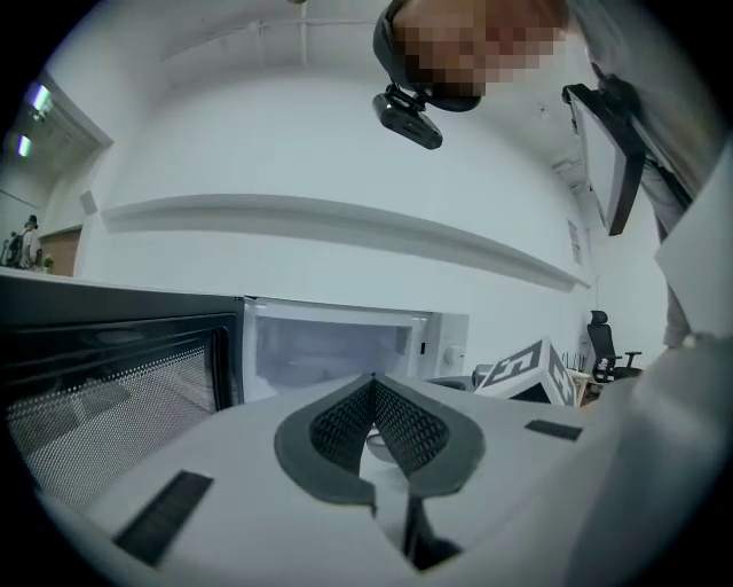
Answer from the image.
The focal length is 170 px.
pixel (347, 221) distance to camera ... 89.0 cm
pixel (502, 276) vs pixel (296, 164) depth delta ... 37.2 cm
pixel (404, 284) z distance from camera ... 93.3 cm
